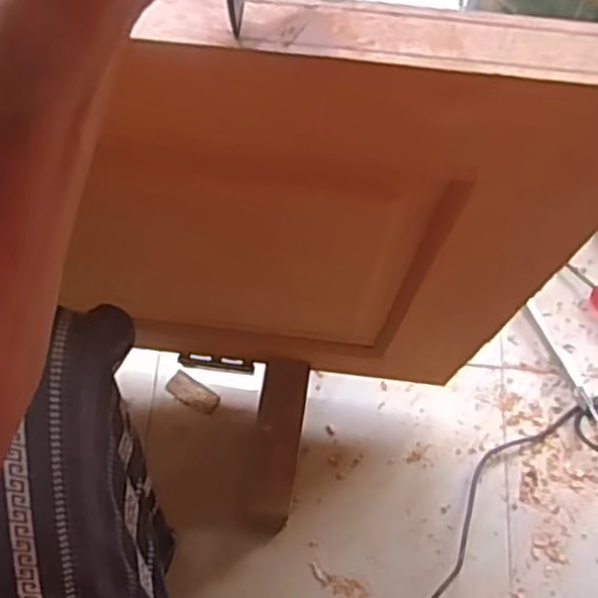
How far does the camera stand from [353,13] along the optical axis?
1.289 feet

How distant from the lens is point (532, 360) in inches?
41.85

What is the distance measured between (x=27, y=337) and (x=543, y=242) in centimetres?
38.1

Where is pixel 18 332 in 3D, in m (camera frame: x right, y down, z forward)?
(-0.124, 0.016, 0.310)

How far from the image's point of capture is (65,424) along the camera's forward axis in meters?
0.457

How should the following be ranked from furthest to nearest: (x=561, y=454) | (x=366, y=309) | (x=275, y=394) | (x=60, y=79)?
(x=561, y=454), (x=275, y=394), (x=366, y=309), (x=60, y=79)

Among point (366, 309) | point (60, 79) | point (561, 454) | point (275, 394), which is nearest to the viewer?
point (60, 79)

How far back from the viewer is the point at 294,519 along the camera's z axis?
2.964ft

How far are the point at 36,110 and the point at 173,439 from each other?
2.355 ft

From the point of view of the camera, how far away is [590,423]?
100.9cm

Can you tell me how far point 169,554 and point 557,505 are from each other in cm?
58.8

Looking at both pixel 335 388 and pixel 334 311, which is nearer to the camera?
pixel 334 311

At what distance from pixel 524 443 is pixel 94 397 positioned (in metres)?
0.702

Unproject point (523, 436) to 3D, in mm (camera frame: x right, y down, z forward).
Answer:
(314, 198, 1000)

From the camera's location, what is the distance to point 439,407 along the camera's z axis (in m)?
1.011

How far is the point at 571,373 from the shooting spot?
41.00 inches

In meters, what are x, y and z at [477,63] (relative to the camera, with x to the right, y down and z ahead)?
(0.088, -0.113, 0.387)

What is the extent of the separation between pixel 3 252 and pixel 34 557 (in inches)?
9.39

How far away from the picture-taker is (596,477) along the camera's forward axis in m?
0.976

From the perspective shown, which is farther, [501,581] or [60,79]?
[501,581]

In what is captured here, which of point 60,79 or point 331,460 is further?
point 331,460

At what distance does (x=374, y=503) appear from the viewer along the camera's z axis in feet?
3.063

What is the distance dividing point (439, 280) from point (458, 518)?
428 mm
